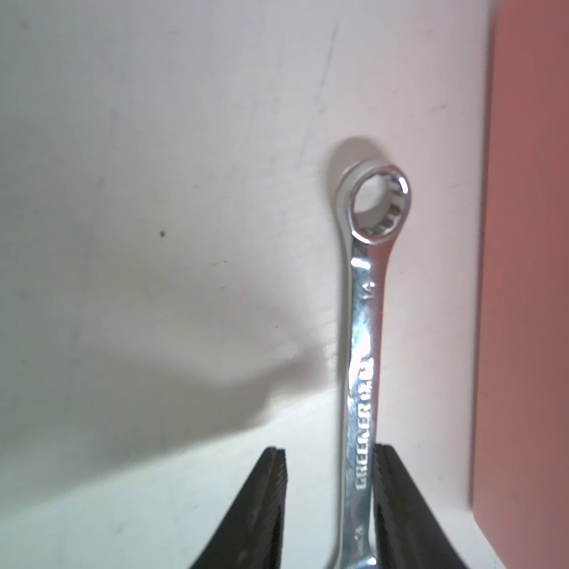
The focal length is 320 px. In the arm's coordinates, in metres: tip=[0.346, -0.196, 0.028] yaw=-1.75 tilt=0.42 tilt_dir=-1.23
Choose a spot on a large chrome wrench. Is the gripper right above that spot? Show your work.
Large chrome wrench: at (370, 242)
Spot straight below the gripper: (315, 425)
Error right in the image ≈ 0.016 m
Error up in the image ≈ 0.060 m
Image right, in the arm's axes = (cos(yaw), sin(yaw)) = (cos(-1.75), sin(-1.75)) = (-0.178, -0.984)
Image up, in the arm's axes = (-sin(yaw), cos(yaw)) = (0.984, -0.178)
Move = error right × image right + error up × image up = 0.016 × (-0.178, -0.984) + 0.060 × (0.984, -0.178) = (0.056, -0.026) m
Target = tip + move = (0.346, -0.196) + (0.056, -0.026) = (0.402, -0.222) m
Distance to move = √(0.056² + (-0.026)²) = 0.062 m
Lined up (within 0.02 m)? 0.062 ≥ 0.02, so no
